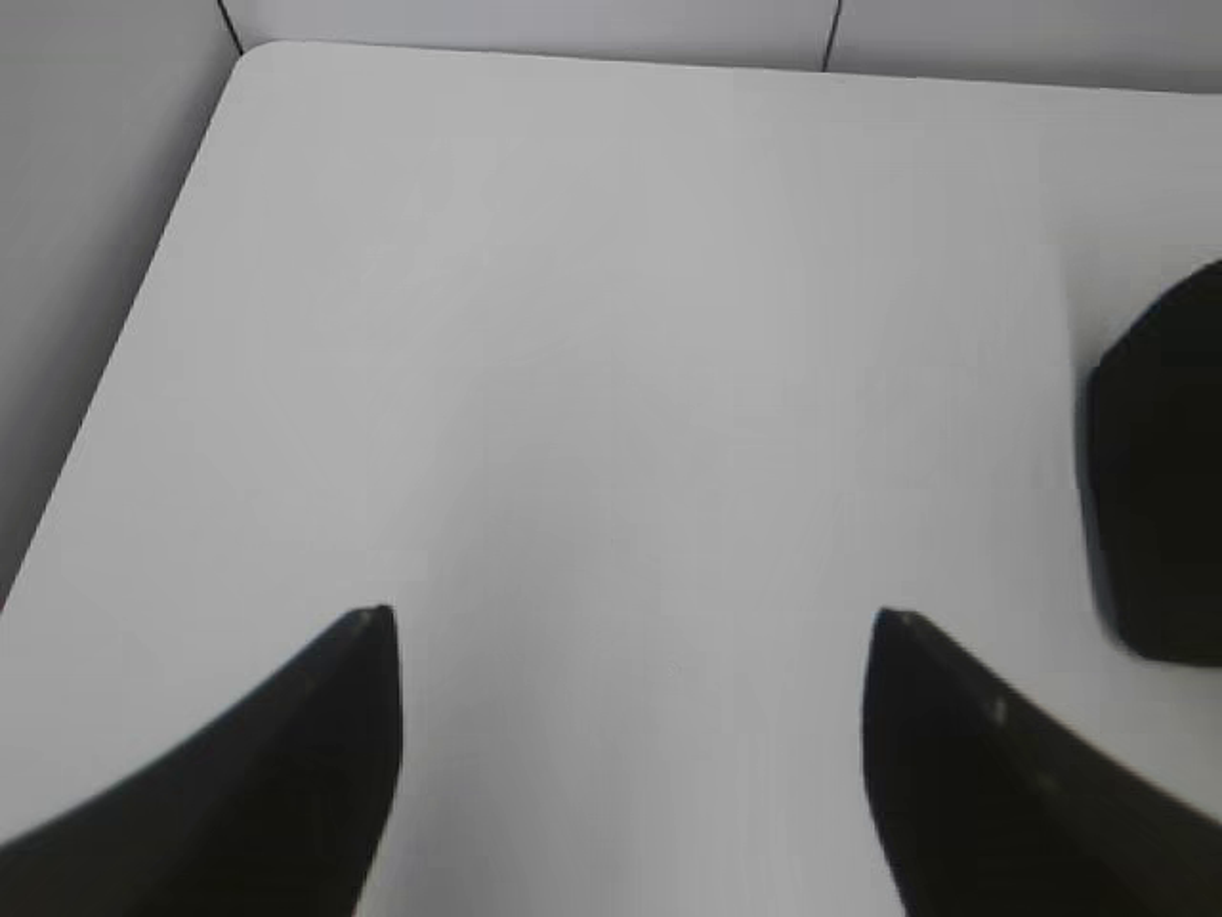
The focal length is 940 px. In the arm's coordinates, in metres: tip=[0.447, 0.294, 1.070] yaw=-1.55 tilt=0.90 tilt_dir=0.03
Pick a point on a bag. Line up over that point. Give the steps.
Bag: at (1163, 478)
Where the gripper would land: (621, 871)
Error right in the picture ≈ 0.212 m
Error up in the picture ≈ 0.139 m
Picture right, in the arm's axes = (cos(yaw), sin(yaw)) = (cos(-1.55), sin(-1.55)) = (0.021, -1.000)
Picture up, in the arm's axes = (-sin(yaw), cos(yaw)) = (1.000, 0.021)
Move = error right · picture right + error up · picture up = 0.212 · (0.021, -1.000) + 0.139 · (1.000, 0.021) = (0.143, -0.209) m
New position = tip + move = (0.447, 0.294) + (0.143, -0.209) = (0.590, 0.085) m
Distance to move = √(0.143² + (-0.209)²) = 0.253 m
Lined up before the move (within 0.02 m)? 0.253 ≥ 0.02, so no
